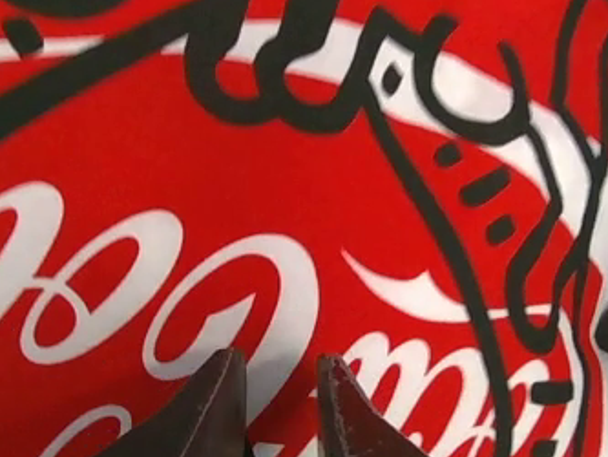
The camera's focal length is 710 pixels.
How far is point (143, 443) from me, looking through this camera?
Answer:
approximately 93 mm
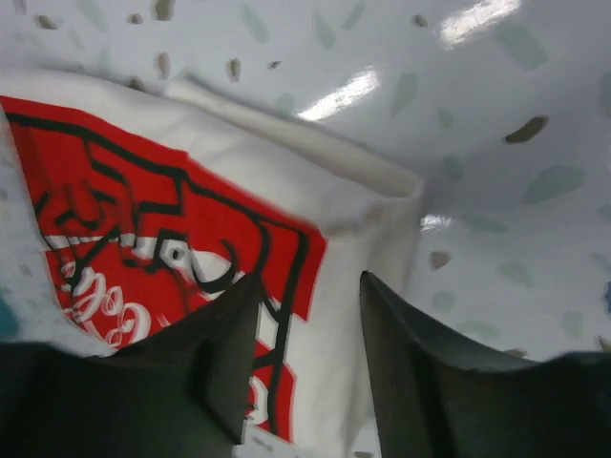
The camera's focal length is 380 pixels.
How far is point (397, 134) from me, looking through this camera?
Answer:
approximately 154 mm
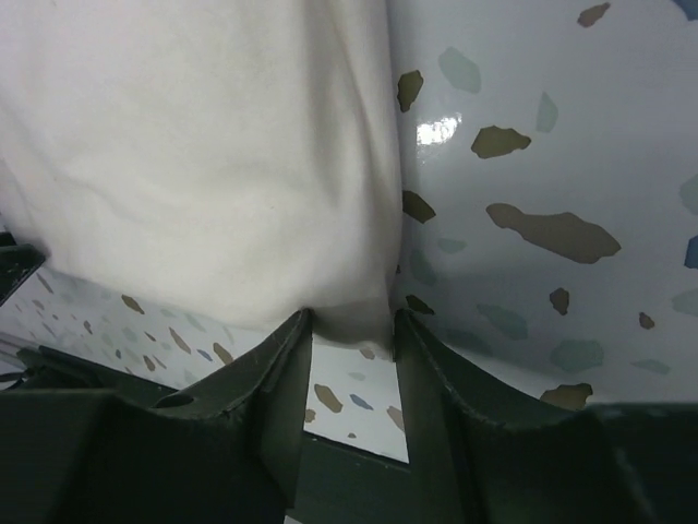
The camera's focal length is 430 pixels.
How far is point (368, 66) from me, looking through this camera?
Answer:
approximately 99 mm
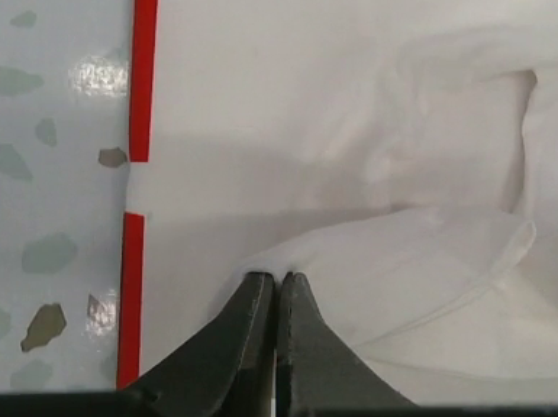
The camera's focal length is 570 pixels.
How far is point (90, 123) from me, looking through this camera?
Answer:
approximately 213 mm
